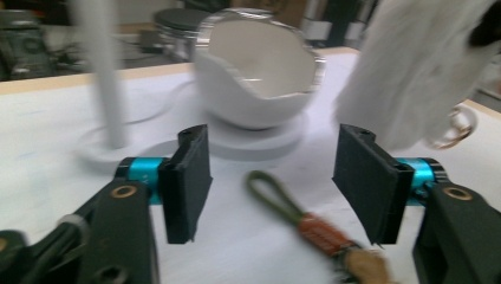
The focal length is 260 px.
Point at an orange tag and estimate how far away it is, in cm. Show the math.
Location: (319, 232)
Edge pixels: (317, 245), (331, 226)
Span in pixels = sqrt((331 - 317)**2 + (245 - 226)**2) = 24 px
True span ~ 1.8 cm
Depth = focal length * true span / span in pixels = 260 * 1.8 / 24 = 19.5 cm
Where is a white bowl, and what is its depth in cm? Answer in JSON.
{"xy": [260, 69], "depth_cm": 31.5}
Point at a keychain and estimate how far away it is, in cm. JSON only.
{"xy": [360, 263], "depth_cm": 17.7}
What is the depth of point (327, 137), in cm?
32.5
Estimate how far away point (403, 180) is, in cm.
7.4
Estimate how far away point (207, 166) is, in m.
0.106
